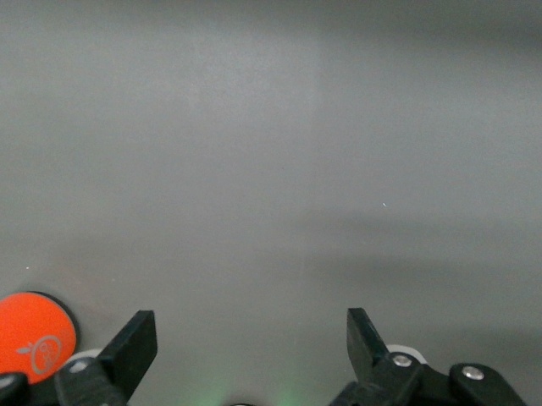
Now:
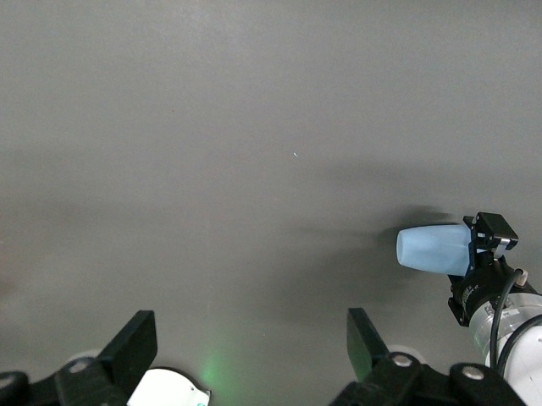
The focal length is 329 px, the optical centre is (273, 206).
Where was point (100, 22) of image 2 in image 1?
[232, 100]
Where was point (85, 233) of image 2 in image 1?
[191, 272]
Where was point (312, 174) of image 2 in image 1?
[399, 222]
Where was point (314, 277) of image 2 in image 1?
[396, 314]
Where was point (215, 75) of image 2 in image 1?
[322, 141]
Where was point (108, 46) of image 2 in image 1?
[236, 118]
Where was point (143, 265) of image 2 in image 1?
[240, 303]
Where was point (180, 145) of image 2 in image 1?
[287, 197]
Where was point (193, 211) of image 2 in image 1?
[291, 254]
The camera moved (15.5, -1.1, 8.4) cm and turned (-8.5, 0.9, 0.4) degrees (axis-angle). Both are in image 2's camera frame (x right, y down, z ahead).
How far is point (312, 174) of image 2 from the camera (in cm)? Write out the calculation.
In image 1: (399, 222)
Lens distortion: small
Without the rotation = (399, 222) rotated by (8.5, -0.9, -0.4) degrees = (394, 172)
Parallax in x = 394 − 312 = 82 px
Pixels from centre = 394 − 273 = 121 px
Depth = (focal length × move right − pixels from centre × move ahead) / parallax = (329 × 15.5 − 121 × 8.4) / 82 = (5099.5 − 1016.4) / 82 = 4083.1 / 82 = 49.8 cm
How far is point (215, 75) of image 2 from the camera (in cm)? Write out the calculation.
In image 1: (322, 141)
Lens distortion: small
Without the rotation = (322, 141) rotated by (8.5, -0.9, -0.4) degrees = (318, 88)
Parallax in x = 318 − 215 = 103 px
Pixels from centre = 318 − 273 = 45 px
Depth = (focal length × move right − pixels from centre × move ahead) / parallax = (329 × 15.5 − 45 × 8.4) / 103 = (5099.5 − 378) / 103 = 4721.5 / 103 = 45.8 cm
